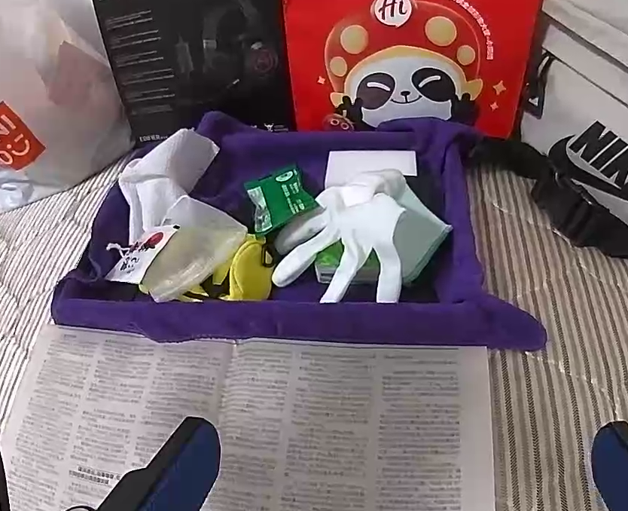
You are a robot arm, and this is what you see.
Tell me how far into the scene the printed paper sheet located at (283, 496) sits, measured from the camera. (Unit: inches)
10.1
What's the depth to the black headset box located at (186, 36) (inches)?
16.9
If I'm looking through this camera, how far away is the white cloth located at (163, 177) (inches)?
16.3
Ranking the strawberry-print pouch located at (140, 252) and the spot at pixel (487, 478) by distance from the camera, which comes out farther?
strawberry-print pouch located at (140, 252)
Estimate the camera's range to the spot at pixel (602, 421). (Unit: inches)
10.0
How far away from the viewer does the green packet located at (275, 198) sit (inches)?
16.3
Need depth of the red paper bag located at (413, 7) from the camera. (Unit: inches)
14.3
